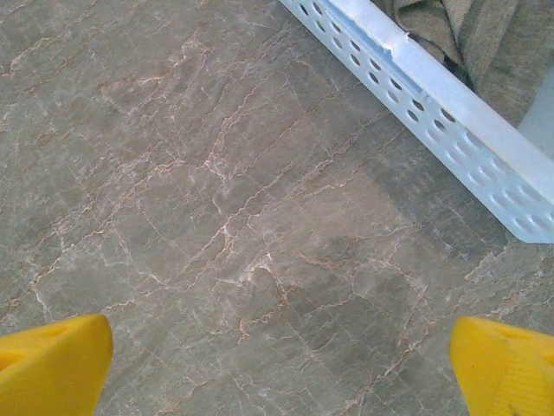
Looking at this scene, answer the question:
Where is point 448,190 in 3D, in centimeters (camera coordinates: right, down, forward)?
(9.4, -0.8, 18.9)

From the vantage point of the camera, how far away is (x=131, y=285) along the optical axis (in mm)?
213

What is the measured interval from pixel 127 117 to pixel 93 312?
0.131m

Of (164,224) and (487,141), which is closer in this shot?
(487,141)

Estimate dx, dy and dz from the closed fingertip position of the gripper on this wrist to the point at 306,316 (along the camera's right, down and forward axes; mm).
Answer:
(15, 28, 99)

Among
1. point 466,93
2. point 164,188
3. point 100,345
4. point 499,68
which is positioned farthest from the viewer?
point 164,188

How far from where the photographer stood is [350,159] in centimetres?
20.1

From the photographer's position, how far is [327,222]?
0.649 feet

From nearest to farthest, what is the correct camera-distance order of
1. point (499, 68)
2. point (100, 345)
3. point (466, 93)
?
point (100, 345) < point (466, 93) < point (499, 68)

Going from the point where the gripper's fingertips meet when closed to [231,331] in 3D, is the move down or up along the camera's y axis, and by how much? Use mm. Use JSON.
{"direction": "down", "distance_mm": 39}

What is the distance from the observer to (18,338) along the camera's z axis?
2.98 inches

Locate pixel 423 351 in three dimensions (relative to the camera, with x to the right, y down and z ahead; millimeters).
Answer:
(76, 78, 179)

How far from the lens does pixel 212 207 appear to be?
0.212 meters

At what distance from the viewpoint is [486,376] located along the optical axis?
7.9 centimetres

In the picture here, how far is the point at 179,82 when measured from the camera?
0.751 feet

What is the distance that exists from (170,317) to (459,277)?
16.8 centimetres

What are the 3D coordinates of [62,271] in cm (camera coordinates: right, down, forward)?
(-14.5, 4.4, 22.3)

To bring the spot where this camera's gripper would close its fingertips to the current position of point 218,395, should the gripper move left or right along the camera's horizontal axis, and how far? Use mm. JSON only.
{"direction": "left", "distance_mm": 36}

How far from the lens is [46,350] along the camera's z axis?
7.0cm

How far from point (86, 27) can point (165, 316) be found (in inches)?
8.60

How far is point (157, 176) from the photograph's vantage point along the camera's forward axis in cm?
22.2

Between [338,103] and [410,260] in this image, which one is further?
[338,103]

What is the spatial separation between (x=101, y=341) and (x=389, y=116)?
0.595 ft

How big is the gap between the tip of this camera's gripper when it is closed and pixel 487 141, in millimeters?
101

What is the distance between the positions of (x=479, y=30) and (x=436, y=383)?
0.183 metres

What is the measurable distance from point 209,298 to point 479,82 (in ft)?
0.628

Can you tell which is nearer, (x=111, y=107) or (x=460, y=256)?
(x=460, y=256)
